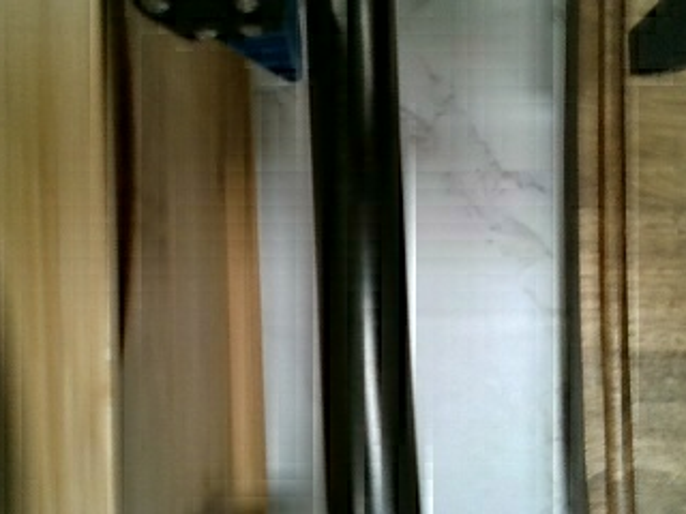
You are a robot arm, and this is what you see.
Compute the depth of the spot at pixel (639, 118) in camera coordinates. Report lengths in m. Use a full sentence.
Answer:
From where the picture was taken, the spot at pixel (639, 118) is about 0.216 meters away.
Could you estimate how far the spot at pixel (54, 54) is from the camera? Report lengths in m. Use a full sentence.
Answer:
From the lens, the spot at pixel (54, 54) is about 0.112 meters away.
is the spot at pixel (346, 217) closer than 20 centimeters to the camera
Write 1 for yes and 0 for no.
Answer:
1
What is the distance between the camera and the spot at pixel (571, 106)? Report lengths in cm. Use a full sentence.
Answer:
In this image, the depth of the spot at pixel (571, 106) is roughly 22.4 centimeters.
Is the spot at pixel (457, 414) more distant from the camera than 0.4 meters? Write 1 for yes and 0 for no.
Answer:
0
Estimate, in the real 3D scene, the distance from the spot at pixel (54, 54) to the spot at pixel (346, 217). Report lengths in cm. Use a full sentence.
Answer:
Measured in 3D, the distance from the spot at pixel (54, 54) to the spot at pixel (346, 217) is 6.6 centimeters.
